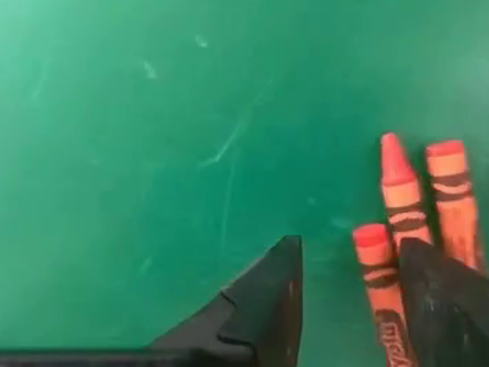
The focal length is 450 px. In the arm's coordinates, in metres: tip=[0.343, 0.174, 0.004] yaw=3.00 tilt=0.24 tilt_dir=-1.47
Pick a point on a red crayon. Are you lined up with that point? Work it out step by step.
Red crayon: at (389, 331)
Where the gripper would land: (353, 253)
Offset right in the picture ~ 0.009 m
Offset up in the picture ~ -0.021 m
Picture right, in the arm's axes = (cos(yaw), sin(yaw)) = (cos(3.00), sin(3.00)) = (-0.990, 0.141)
Picture up, in the arm's axes = (-sin(yaw), cos(yaw)) = (-0.141, -0.990)
Move = offset right * picture right + offset up * picture up = 0.009 * (-0.990, 0.141) + (-0.021) * (-0.141, -0.990) = (-0.006, 0.022) m
New position = tip + move = (0.343, 0.174) + (-0.006, 0.022) = (0.337, 0.196) m
Distance to move = sqrt((-0.006)**2 + 0.022**2) = 0.023 m
Lined up (within 0.02 m)? 0.023 >= 0.02, so no
